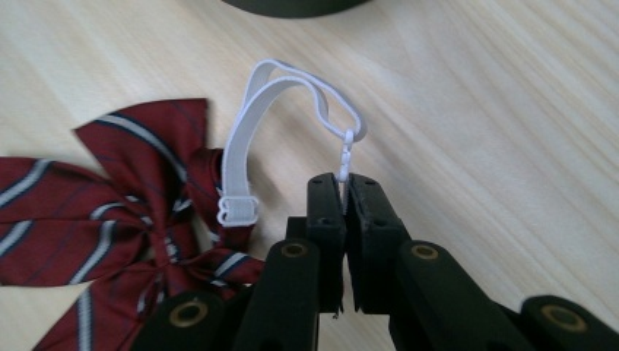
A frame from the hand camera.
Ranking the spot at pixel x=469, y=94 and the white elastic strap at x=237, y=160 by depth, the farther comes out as the spot at pixel x=469, y=94.
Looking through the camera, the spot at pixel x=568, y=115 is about 135 millimetres away.
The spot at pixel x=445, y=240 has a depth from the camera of 138 millimetres.
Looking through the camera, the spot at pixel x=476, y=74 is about 139 millimetres away.
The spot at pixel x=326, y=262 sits 76 millimetres from the camera.
